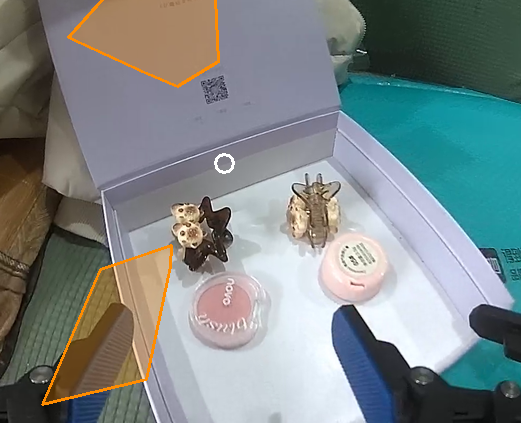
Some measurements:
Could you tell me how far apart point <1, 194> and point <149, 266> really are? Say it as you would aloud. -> One hundred fifty-one millimetres
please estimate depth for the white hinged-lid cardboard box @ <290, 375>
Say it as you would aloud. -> One hundred ninety-eight millimetres
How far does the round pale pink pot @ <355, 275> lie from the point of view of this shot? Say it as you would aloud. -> Two hundred eighteen millimetres
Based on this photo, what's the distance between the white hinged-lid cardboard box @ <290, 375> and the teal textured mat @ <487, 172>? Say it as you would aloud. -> Three hundred twelve millimetres
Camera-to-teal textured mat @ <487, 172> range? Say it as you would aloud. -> Three hundred nineteen millimetres
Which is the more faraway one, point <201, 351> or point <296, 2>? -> Point <296, 2>
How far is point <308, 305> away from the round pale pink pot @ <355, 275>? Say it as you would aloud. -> Forty millimetres
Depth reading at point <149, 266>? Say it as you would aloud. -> Two hundred fifty-two millimetres
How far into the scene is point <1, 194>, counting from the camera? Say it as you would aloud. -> Two hundred twenty-five millimetres
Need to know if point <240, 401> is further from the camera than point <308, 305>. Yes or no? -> No
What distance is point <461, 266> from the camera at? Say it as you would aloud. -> Two hundred five millimetres
